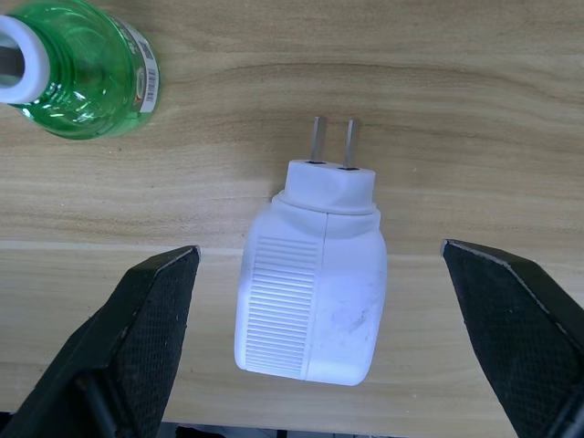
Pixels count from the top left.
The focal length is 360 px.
**Question:** Distance of the spot at (26, 58) from the lens (centimetres)? Number only.
**Answer:** 8.6

**Question:** Estimate the distance between the camera and the spot at (307, 84). (in centimetres) Number only.
**Answer:** 13.6

**Question:** How much distance separates the camera from the spot at (77, 384) (centimetres)? Number only.
**Answer:** 5.6

**Question:** How much depth separates the spot at (497, 300) from the spot at (114, 82) (centimetres)? Number only.
**Answer:** 3.3

